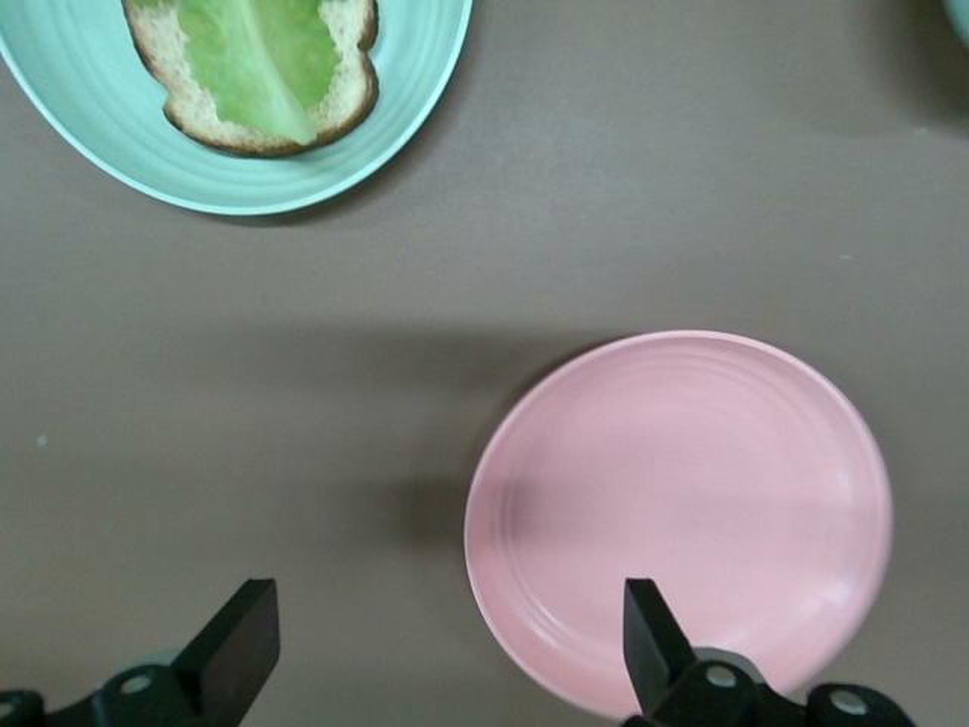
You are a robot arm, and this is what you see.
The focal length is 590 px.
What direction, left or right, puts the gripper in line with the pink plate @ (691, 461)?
right
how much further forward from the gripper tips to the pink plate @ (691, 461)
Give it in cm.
12.6
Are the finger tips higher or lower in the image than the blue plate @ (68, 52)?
lower
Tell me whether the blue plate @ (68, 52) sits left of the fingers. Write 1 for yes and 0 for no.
1
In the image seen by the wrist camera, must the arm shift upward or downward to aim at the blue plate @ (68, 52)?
up
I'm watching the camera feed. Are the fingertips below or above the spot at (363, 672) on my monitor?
above
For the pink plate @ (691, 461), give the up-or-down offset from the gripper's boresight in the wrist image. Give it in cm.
0.6 up
